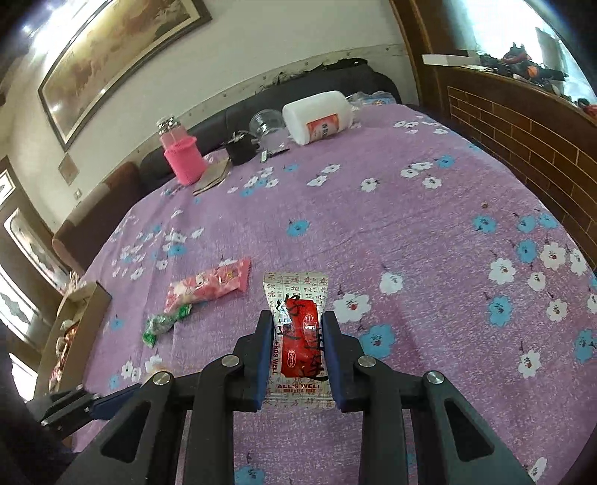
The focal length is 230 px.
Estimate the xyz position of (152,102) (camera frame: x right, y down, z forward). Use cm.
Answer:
(-106.7, -116.4, 117.5)

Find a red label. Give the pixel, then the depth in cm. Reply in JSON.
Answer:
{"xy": [301, 339], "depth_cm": 10.6}

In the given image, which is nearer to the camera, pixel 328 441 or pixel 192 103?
pixel 328 441

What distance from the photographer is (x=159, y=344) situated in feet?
0.62

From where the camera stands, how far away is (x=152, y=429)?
4.1 cm

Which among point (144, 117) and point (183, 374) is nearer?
point (183, 374)

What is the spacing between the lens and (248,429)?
0.11 metres

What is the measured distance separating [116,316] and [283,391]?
290 millimetres

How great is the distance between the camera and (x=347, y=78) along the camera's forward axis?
100.4 cm

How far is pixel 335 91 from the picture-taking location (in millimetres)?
336

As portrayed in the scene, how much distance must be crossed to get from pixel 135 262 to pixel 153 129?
5.403 ft

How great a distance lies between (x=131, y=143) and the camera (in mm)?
1374

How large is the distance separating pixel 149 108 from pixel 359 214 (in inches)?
73.98

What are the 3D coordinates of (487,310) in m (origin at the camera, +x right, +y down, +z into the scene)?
(0.126, 0.035, 0.108)

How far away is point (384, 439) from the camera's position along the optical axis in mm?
41

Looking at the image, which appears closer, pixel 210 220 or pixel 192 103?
pixel 210 220

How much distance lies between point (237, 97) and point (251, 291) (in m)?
1.58

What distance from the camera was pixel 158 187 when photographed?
4.583 ft
